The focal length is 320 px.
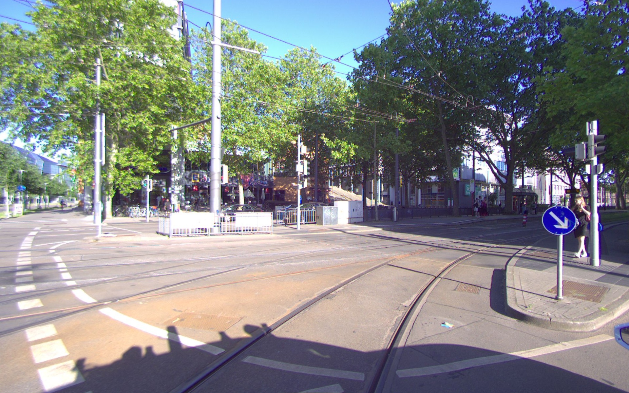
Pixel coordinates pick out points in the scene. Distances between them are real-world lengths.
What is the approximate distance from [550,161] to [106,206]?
58.9 m

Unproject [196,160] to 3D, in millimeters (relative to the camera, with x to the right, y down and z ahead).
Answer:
(-12748, -3883, 34176)

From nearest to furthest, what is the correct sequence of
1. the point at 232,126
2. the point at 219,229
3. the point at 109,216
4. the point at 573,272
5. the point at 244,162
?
1. the point at 573,272
2. the point at 219,229
3. the point at 109,216
4. the point at 232,126
5. the point at 244,162

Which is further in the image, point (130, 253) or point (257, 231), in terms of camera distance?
point (257, 231)

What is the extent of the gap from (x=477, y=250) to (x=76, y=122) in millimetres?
30258

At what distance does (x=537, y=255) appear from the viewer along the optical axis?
8.63m

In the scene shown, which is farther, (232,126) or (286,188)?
(286,188)

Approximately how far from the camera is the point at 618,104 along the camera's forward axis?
12002mm

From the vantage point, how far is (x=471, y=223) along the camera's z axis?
20.4 meters

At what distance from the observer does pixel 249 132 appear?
3048 cm

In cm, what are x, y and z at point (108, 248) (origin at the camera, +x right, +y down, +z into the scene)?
(-626, 143, 971)

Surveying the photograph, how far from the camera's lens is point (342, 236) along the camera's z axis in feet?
42.6

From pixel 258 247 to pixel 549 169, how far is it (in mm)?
59031

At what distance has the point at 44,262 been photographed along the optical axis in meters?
7.49

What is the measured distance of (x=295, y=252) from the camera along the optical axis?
890 centimetres

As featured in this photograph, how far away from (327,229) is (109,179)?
21.9 m

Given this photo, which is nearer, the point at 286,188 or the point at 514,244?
the point at 514,244

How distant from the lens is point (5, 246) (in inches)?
395

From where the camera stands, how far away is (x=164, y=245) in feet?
34.0

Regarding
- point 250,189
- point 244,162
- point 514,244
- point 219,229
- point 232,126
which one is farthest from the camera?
point 250,189

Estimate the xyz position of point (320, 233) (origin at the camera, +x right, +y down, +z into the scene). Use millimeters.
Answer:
(172, 1441, 14078)

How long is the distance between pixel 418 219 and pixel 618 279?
15362 millimetres

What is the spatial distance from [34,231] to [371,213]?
1898 centimetres
